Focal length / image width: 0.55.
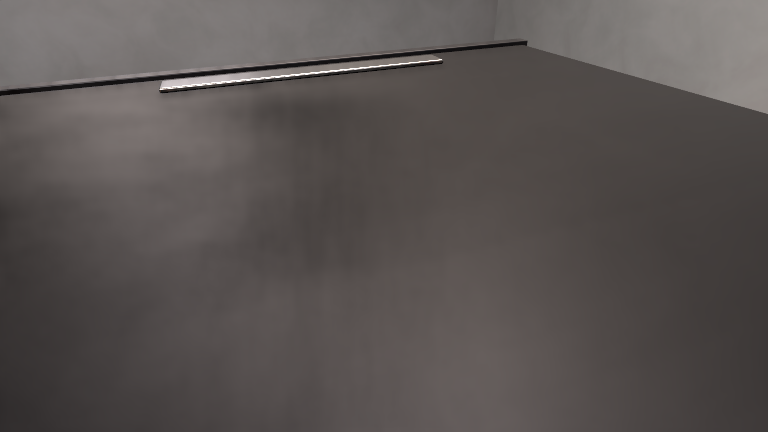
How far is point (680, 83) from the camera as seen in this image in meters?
2.835

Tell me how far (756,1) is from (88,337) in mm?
3276

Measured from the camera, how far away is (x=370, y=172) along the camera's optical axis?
48.2cm

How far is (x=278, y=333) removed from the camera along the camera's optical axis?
0.281 m

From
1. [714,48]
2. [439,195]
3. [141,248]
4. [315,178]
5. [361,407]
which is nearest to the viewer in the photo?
[361,407]

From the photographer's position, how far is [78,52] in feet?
11.605

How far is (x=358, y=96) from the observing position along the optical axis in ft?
2.409

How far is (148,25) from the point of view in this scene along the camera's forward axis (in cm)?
360.8

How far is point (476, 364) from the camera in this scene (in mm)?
257

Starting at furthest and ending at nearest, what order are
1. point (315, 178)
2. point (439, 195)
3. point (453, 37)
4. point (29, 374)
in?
1. point (453, 37)
2. point (315, 178)
3. point (439, 195)
4. point (29, 374)

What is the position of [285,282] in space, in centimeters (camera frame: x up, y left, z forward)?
(-5.0, 7.4, 32.4)

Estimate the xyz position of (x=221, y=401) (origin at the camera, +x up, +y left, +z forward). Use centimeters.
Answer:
(-10.2, 9.0, 23.9)

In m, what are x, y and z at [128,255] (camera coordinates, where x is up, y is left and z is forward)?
(-0.033, 0.211, 0.357)

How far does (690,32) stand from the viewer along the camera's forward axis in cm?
271.2

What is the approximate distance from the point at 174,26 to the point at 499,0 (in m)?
3.123

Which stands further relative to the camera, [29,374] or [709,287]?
[709,287]

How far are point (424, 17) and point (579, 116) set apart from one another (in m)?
4.164

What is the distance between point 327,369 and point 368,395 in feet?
0.100

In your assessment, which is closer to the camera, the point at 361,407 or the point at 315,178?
the point at 361,407

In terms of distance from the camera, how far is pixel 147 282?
0.327 meters

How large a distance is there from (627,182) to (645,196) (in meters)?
0.030

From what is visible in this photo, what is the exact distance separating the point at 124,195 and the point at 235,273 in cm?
20.1

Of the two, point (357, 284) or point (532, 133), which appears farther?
point (532, 133)
